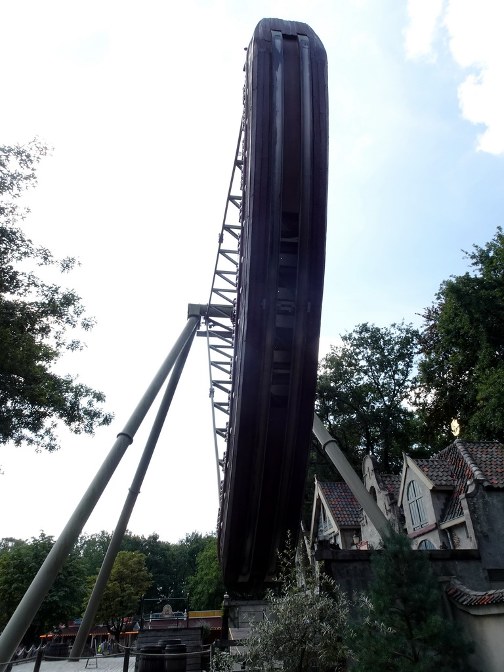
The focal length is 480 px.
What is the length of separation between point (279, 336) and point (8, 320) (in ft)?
27.5

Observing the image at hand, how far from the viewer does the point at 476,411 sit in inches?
885

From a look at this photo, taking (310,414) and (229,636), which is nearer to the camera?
(310,414)

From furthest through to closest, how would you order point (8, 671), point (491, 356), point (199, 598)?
point (199, 598), point (491, 356), point (8, 671)

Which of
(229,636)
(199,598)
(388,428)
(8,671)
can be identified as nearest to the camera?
(8,671)

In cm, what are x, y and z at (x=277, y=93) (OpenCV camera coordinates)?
(54, -516, 1011)

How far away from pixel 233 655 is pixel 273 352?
18.1 ft

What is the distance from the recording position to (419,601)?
26.0ft

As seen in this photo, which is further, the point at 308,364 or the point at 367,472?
the point at 367,472

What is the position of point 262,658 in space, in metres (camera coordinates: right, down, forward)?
(0.15, 4.87, 7.18)

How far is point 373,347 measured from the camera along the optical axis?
34531 millimetres

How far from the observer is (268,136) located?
32.3ft

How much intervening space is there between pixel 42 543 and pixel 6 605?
197 inches

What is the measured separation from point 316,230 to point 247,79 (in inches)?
162

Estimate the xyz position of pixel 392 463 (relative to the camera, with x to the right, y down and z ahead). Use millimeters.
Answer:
(10354, 9432, 35125)

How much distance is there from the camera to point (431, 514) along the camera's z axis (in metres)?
17.9

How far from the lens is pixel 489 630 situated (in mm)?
9000

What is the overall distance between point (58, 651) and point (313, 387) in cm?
1724

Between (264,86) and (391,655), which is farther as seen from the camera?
(264,86)

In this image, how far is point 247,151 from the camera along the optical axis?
34.8 feet

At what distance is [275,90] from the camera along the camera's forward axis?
10148mm

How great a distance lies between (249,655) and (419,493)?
14.1 m

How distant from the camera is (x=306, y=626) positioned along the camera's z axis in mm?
7230
